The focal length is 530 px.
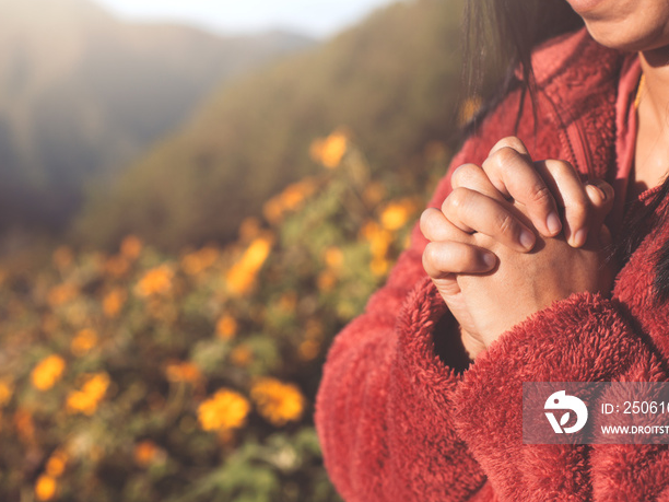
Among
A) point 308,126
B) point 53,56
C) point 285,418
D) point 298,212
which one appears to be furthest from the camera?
point 53,56

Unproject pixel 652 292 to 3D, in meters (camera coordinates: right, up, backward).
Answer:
(0.39, -0.05, -0.63)

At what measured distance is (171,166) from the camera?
4856 millimetres

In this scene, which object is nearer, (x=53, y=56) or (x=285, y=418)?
(x=285, y=418)

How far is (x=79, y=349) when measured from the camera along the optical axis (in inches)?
83.9

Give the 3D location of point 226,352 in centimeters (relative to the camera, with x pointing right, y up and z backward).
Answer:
(-40, -38, -200)

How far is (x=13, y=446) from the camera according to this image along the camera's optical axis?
2.09m

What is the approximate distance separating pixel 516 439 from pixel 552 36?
2.44 ft

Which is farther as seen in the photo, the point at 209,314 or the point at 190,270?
the point at 190,270

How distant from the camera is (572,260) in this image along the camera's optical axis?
0.60 meters

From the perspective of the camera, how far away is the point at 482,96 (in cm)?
109

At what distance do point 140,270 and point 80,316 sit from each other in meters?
0.72

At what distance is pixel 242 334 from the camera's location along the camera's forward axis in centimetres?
215

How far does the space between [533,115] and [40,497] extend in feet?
6.32

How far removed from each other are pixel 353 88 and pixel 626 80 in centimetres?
365

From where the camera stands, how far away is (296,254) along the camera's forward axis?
243 centimetres

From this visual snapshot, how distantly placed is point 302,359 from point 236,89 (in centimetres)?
406

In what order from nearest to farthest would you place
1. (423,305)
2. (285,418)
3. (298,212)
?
(423,305)
(285,418)
(298,212)

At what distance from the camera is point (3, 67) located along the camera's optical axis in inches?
300

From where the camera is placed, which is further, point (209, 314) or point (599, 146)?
point (209, 314)

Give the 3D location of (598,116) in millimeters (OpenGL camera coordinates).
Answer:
(399, 203, -788)

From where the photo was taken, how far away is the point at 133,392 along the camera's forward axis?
1.93 m

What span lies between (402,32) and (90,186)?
340 centimetres
